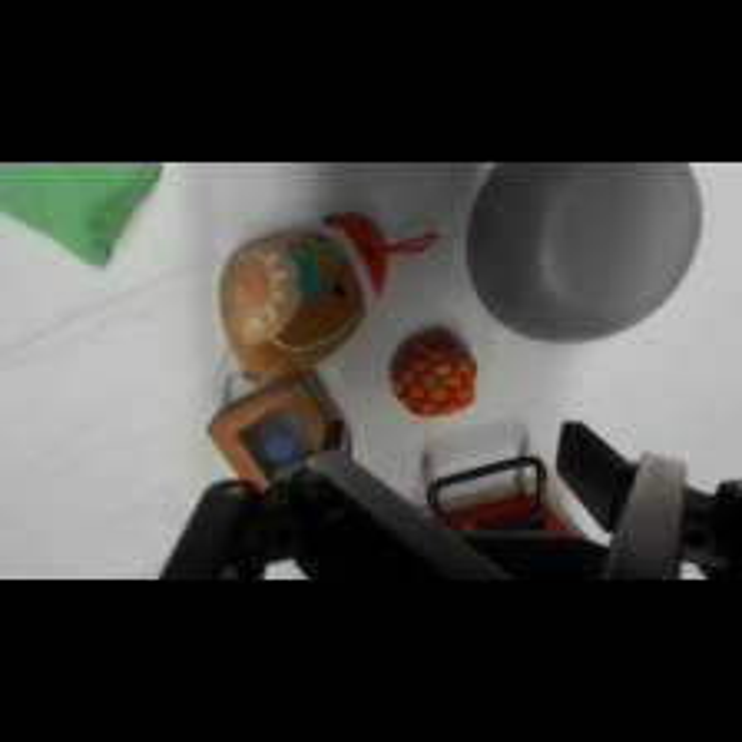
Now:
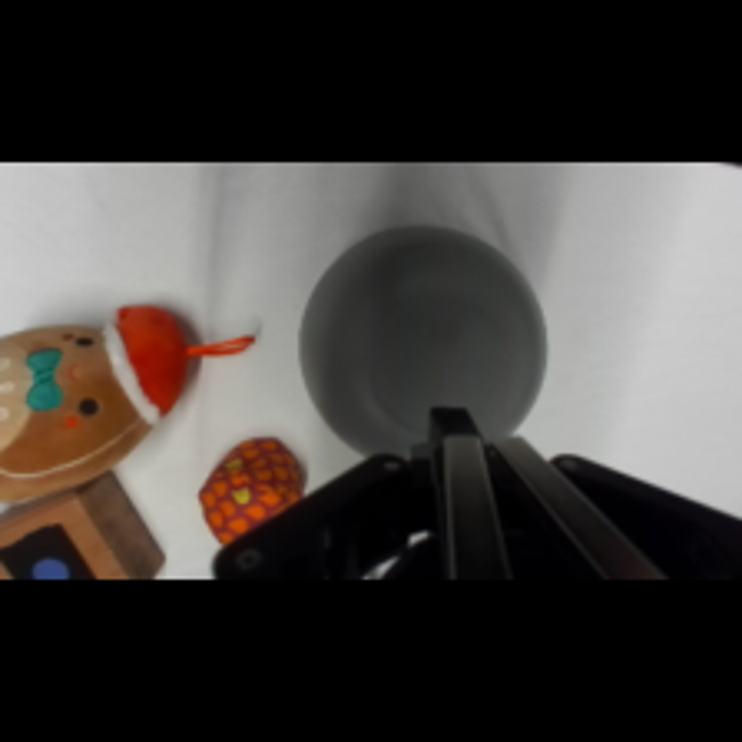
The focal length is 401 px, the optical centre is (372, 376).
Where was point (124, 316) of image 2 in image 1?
[331, 222]
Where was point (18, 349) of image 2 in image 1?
[279, 246]
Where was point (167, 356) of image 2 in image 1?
[379, 250]
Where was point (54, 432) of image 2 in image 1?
[318, 311]
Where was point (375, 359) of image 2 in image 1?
[559, 237]
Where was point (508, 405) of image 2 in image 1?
[669, 269]
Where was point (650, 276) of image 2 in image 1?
out of view
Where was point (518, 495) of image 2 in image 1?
on the gripper
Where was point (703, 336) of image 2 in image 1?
out of view
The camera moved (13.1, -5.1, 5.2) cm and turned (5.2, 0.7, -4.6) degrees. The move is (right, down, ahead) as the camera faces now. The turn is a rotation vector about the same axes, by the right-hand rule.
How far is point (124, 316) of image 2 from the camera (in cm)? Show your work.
Match in image 1: (331, 222)
Lens distortion: small
Corrected for the turn = (331, 222) rotated by (-5.2, -0.7, 4.6) degrees = (338, 259)
Shift in x = 338 - 124 = 214 px
Pixels from centre = 338 - 372 = -34 px
Depth = (focal length * move right - pixels from centre * move ahead) / shift = (401 * 13.1 - (-34) * 5.2) / 214 = (5253.1 - (-176.8)) / 214 = 5429.9 / 214 = 25.4 cm
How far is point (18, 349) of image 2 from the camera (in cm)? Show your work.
Match in image 1: (279, 246)
Lens distortion: small
Corrected for the turn = (279, 246) rotated by (-5.2, -0.7, 4.6) degrees = (285, 278)
Shift in x = 285 - 18 = 267 px
Pixels from centre = 285 - 372 = -87 px
Depth = (focal length * move right - pixels from centre * move ahead) / shift = (401 * 13.1 - (-87) * 5.2) / 267 = (5253.1 - (-452.4)) / 267 = 5705.5 / 267 = 21.4 cm
